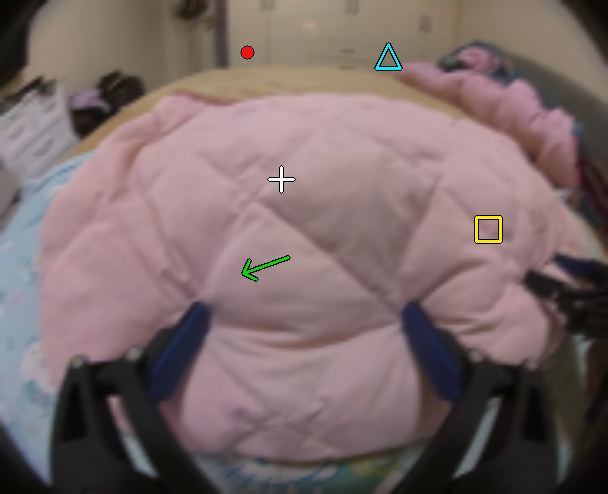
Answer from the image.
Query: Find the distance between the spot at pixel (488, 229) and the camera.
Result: About 10.8 cm
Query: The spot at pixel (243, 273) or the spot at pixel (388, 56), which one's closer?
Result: The spot at pixel (243, 273)
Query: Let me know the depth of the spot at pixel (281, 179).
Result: About 11.7 cm
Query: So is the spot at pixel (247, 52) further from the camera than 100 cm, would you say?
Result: Yes
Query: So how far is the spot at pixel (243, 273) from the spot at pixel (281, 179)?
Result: About 5.1 cm
